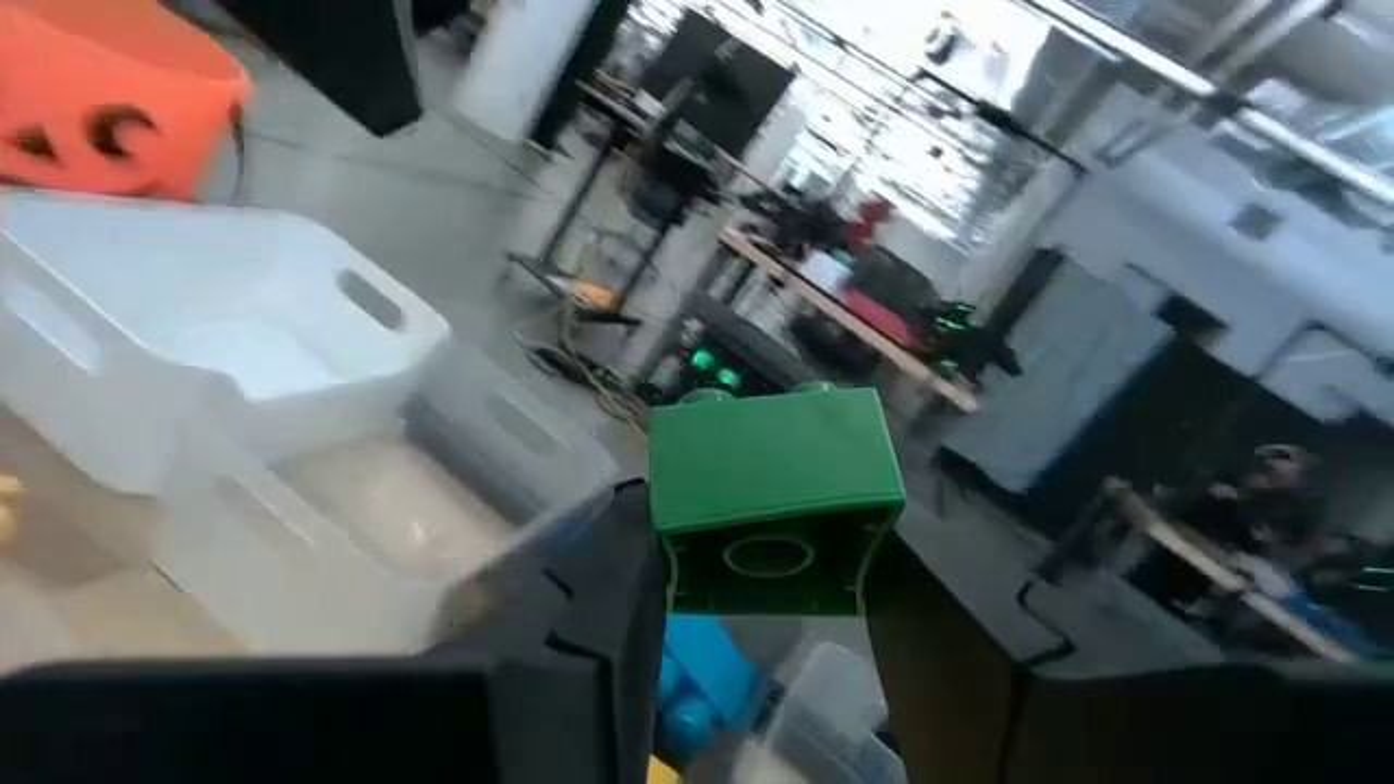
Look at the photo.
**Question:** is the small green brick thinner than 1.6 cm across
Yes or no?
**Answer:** No

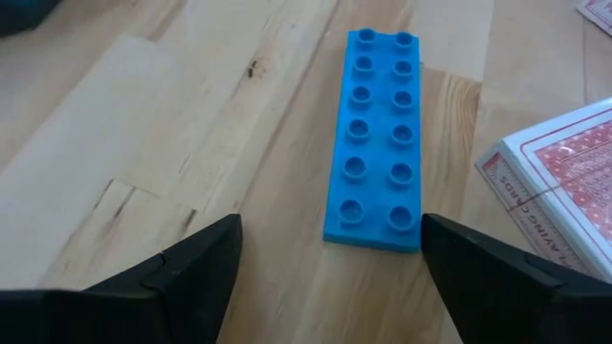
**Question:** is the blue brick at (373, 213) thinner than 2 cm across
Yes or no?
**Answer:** No

